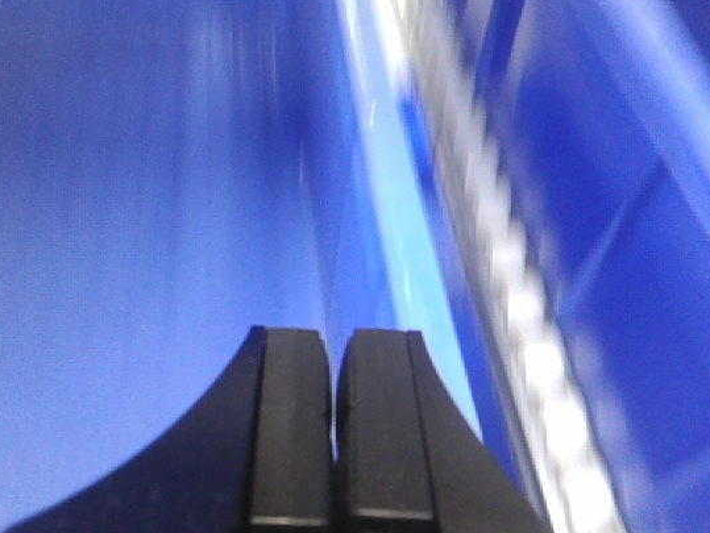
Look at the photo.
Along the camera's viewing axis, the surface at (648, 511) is 32.0 cm out.
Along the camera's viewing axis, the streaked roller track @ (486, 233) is 44.4 cm out.
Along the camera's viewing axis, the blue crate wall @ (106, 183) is 40.2 cm out.
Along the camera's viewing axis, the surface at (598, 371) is 35.6 cm out.
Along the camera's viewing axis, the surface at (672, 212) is 26.9 cm out.
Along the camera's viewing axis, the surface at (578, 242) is 36.2 cm out.
